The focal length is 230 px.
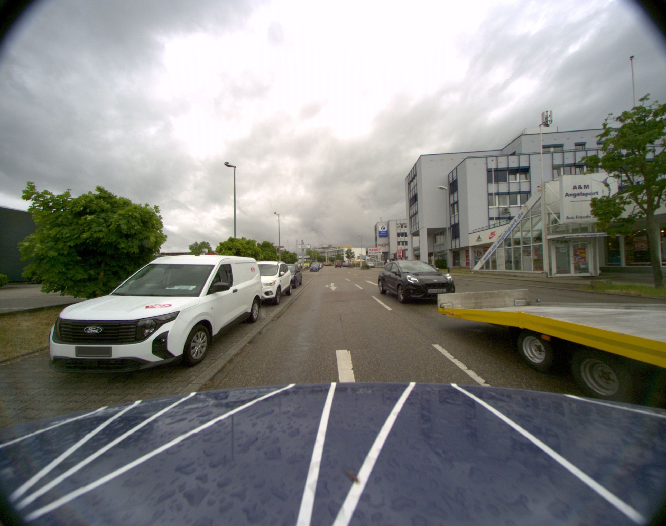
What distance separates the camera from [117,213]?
18.4 feet

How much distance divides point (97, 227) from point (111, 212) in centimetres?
65

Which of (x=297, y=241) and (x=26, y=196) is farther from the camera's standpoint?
(x=297, y=241)

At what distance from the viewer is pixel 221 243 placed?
13231 millimetres

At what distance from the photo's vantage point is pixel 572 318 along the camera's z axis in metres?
4.27

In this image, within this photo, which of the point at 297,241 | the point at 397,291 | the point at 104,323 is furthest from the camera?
the point at 297,241

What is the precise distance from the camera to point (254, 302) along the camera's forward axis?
653 centimetres

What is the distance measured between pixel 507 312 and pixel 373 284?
10.5 m

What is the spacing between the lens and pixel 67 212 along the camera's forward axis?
219 inches

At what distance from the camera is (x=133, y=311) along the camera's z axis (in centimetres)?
346

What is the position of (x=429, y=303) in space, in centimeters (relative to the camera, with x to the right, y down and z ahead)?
(303, 123, 746)

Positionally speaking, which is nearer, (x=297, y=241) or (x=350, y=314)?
(x=350, y=314)

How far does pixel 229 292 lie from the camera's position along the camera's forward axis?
4.95 metres

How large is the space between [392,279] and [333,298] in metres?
3.15

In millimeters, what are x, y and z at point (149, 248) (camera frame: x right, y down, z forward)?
(-4608, -429, 5829)

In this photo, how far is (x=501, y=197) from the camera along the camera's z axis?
96.4ft

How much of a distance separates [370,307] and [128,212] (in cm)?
742

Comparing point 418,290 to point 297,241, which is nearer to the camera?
point 418,290

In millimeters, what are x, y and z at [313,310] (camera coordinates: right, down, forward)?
(-756, 1608, 8444)

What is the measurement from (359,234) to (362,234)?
769 mm

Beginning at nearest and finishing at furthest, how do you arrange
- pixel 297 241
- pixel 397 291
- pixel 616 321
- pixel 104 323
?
1. pixel 104 323
2. pixel 616 321
3. pixel 397 291
4. pixel 297 241

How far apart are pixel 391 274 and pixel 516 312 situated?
4070mm

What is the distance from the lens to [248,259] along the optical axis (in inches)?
523
